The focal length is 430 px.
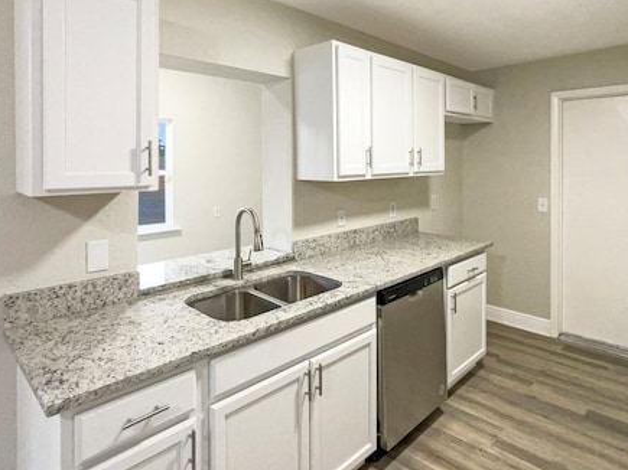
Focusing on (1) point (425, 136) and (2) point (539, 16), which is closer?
(2) point (539, 16)

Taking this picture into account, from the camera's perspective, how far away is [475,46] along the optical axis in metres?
3.22

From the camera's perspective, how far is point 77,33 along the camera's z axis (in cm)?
146

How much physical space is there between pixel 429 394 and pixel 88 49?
2.31m

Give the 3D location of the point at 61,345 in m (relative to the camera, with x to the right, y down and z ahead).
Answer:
(-0.81, 0.35, 1.45)

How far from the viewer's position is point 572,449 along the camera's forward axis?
2.25m

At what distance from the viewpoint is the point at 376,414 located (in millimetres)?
2155

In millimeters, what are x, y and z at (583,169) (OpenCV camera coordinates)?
(2242, -545, 3436)

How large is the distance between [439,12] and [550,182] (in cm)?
185

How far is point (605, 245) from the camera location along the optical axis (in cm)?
338

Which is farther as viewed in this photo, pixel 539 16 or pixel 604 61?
pixel 604 61

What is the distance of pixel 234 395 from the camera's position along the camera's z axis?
153cm

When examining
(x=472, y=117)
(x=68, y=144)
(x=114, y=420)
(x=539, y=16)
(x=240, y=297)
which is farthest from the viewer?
(x=472, y=117)

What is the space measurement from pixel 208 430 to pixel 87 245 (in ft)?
2.91

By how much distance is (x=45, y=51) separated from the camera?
141 cm

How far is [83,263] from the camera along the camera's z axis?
179cm

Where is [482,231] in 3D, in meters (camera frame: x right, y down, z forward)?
(1.64, -0.04, 4.08)

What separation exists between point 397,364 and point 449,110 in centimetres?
201

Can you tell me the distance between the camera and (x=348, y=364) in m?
1.97

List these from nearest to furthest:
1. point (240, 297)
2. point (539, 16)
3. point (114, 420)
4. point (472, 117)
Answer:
point (114, 420)
point (240, 297)
point (539, 16)
point (472, 117)

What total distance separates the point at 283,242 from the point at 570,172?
2.56 meters

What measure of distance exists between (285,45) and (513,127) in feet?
7.66

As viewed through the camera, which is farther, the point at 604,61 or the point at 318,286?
the point at 604,61
